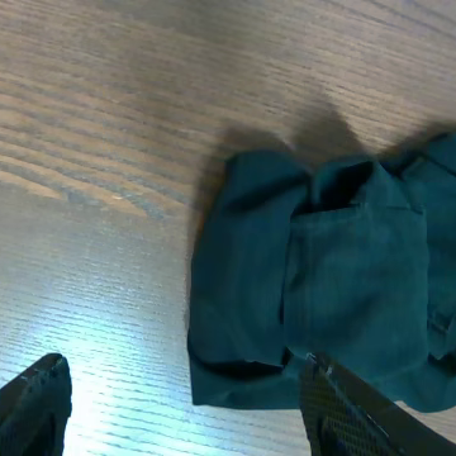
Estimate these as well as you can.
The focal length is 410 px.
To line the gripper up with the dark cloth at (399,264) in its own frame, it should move 0.126 meters right and 0.053 meters down.
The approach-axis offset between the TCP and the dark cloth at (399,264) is 0.138 meters.
